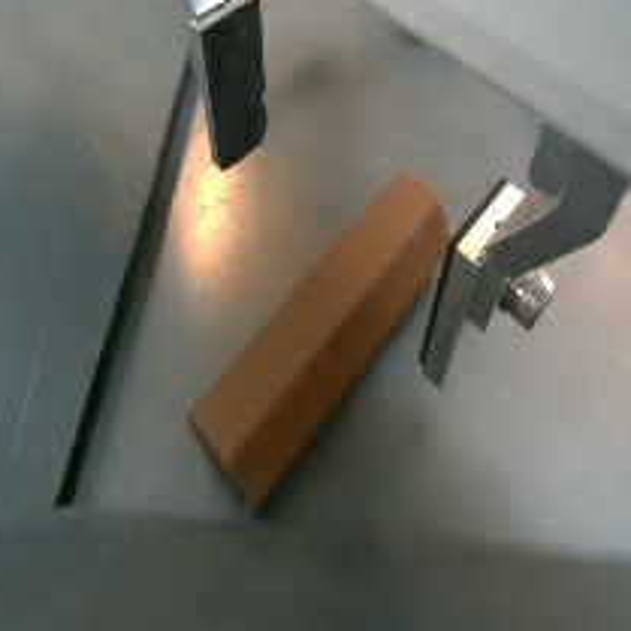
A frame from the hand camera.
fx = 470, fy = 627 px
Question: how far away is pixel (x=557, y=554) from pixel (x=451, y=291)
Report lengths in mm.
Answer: 71 mm

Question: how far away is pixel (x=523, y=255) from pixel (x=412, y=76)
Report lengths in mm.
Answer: 168 mm

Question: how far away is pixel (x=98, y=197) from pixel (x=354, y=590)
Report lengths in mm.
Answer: 150 mm

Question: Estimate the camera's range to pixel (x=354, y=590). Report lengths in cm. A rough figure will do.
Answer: 12 cm

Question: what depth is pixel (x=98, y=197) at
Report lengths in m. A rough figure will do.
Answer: 0.19 m

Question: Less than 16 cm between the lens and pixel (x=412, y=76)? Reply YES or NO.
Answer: NO

